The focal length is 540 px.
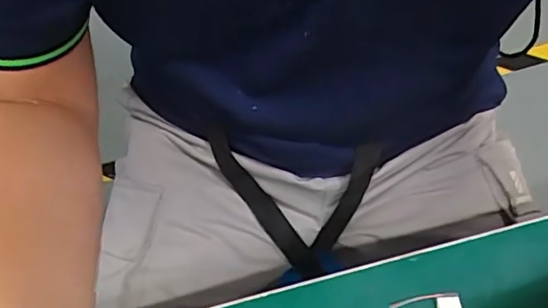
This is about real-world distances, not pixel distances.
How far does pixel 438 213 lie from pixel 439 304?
0.238 meters

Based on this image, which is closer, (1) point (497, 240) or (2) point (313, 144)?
(1) point (497, 240)

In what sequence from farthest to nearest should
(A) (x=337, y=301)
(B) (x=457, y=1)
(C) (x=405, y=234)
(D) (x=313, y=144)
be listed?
1. (C) (x=405, y=234)
2. (D) (x=313, y=144)
3. (B) (x=457, y=1)
4. (A) (x=337, y=301)

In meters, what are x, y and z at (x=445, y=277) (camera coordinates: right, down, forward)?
(0.091, 0.065, 0.283)

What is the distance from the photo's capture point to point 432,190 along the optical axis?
50.6 centimetres

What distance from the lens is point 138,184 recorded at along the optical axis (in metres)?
0.507

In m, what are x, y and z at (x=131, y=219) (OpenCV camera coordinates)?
(-0.129, 0.060, 0.492)

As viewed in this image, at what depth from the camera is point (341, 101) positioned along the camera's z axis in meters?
0.424

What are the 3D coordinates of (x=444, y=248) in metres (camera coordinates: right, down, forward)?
(0.093, 0.051, 0.291)

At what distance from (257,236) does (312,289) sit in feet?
0.786

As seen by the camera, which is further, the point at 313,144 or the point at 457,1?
the point at 313,144

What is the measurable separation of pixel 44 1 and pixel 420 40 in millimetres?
235

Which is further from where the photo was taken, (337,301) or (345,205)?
(345,205)

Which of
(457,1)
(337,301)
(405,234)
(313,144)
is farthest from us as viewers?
(405,234)

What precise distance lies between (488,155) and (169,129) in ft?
0.993

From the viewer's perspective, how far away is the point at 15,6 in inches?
12.31

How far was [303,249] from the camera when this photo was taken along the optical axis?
55.6cm

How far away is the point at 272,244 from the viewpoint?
1.758 ft

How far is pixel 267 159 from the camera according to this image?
48.2 centimetres

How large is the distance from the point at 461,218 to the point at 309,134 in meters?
0.166

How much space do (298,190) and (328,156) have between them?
0.050m

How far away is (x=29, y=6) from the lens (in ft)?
1.035

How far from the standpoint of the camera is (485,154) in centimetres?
50.2
